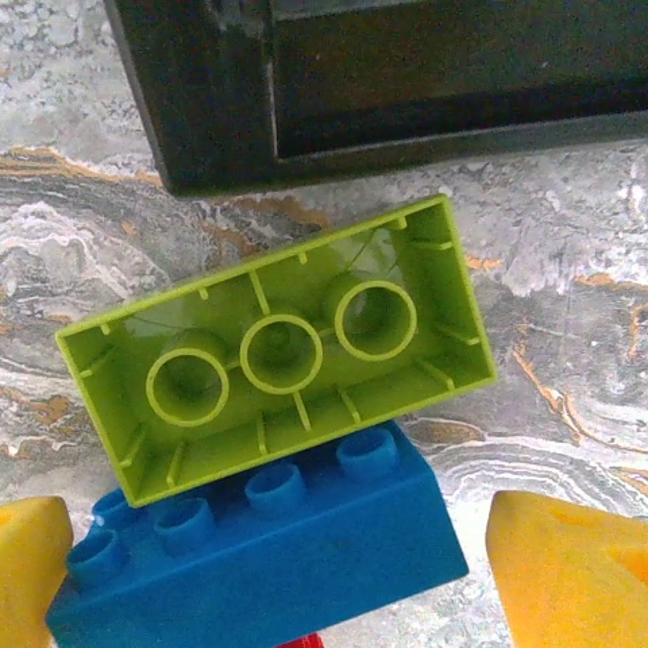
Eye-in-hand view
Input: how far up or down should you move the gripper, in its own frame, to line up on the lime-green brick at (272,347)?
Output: 2.7 cm up
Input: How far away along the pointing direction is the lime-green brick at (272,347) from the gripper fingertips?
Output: 1.5 cm
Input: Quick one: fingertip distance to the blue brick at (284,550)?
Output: 1.3 cm
